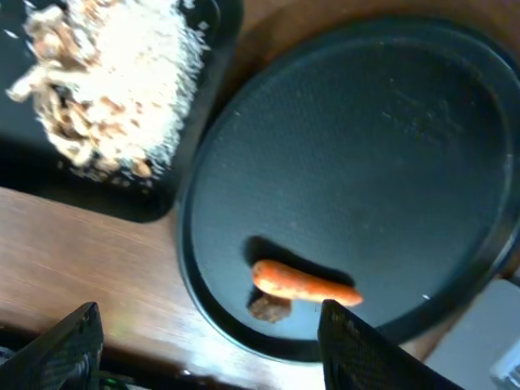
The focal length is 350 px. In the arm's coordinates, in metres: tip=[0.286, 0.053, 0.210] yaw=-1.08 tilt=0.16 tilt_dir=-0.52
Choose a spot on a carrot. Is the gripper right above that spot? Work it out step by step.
Carrot: at (283, 282)
Spot straight below the gripper: (178, 141)
Offset right in the picture ~ 0.101 m
Offset up in the picture ~ -0.142 m
Picture right, in the arm's axes = (cos(yaw), sin(yaw)) = (cos(-1.08), sin(-1.08)) = (0.471, -0.882)
Picture up, in the arm's axes = (-sin(yaw), cos(yaw)) = (0.882, 0.471)
Move = offset right * picture right + offset up * picture up = 0.101 * (0.471, -0.882) + (-0.142) * (0.882, 0.471) = (-0.078, -0.156) m
Target = tip + move = (0.286, 0.053) + (-0.078, -0.156) = (0.208, -0.103) m
Length of the move = sqrt((-0.078)**2 + (-0.156)**2) = 0.174 m
Lined up (within 0.02 m)? 0.174 >= 0.02, so no
